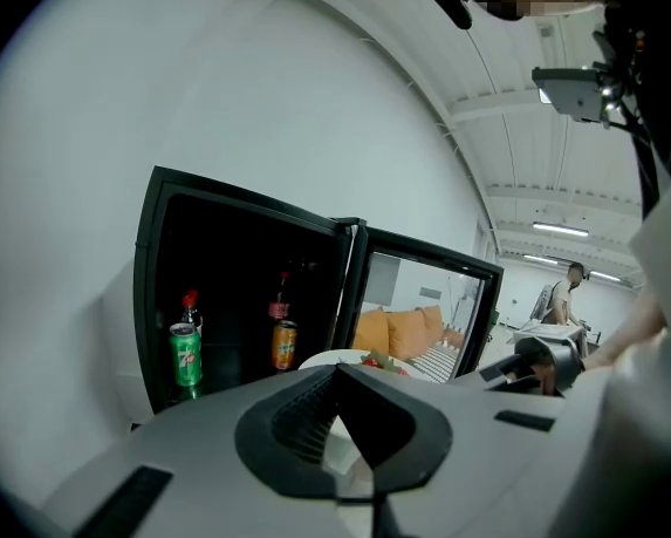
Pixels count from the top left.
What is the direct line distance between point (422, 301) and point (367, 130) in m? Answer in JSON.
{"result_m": 1.13}
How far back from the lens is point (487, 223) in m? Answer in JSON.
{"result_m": 3.44}
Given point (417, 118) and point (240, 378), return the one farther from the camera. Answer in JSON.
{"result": "point (417, 118)"}
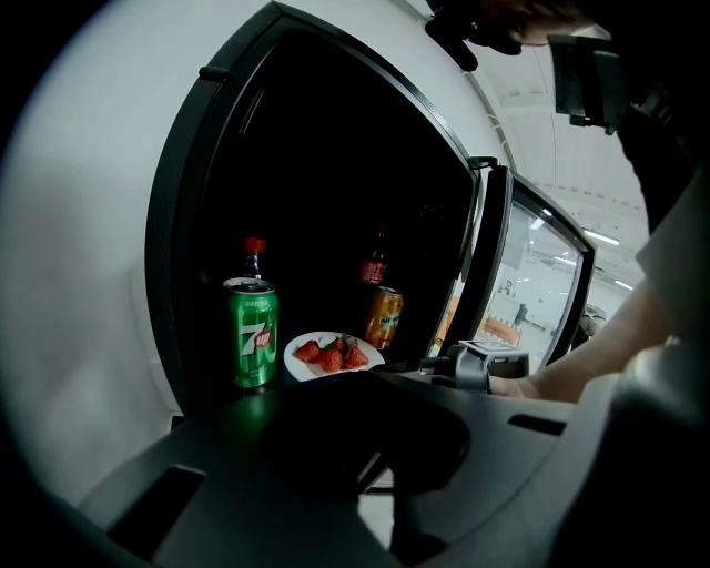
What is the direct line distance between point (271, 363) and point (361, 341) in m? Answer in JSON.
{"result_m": 0.17}
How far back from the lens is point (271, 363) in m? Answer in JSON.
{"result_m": 0.17}
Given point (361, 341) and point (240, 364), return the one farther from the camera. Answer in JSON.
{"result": "point (361, 341)"}
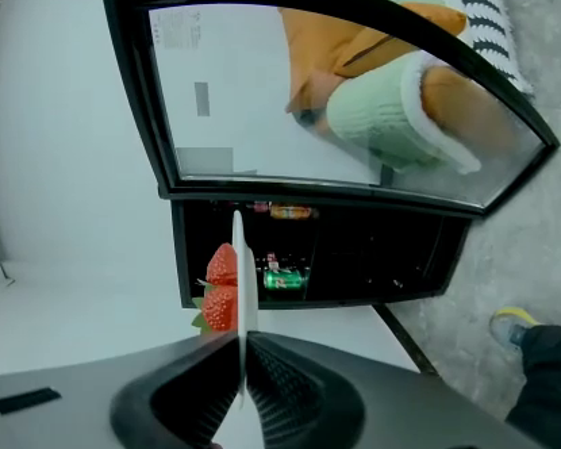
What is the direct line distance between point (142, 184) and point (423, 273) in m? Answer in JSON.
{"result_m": 1.28}
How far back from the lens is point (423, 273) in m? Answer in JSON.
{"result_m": 0.74}
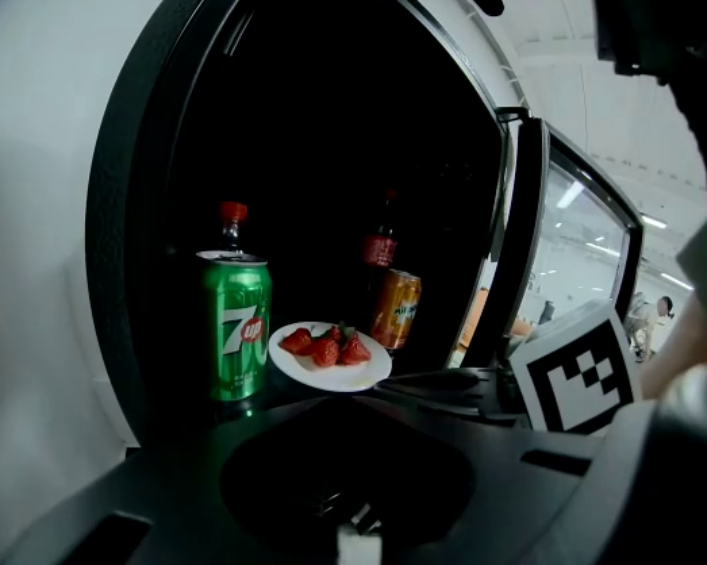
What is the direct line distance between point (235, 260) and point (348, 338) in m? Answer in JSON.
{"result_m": 0.15}
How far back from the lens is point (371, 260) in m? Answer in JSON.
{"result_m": 0.32}
